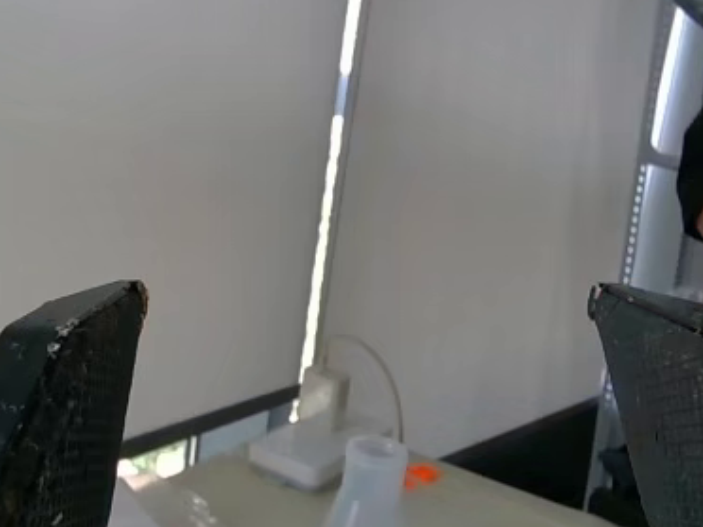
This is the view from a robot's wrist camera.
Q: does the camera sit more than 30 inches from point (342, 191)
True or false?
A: True
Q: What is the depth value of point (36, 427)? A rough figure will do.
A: 3 inches
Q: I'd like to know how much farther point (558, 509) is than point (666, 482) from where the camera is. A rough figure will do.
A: 30 inches
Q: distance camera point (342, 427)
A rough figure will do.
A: 34 inches
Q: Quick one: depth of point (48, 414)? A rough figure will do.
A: 3 inches
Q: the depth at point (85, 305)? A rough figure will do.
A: 3 inches
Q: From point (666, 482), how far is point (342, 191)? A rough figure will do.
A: 45 inches
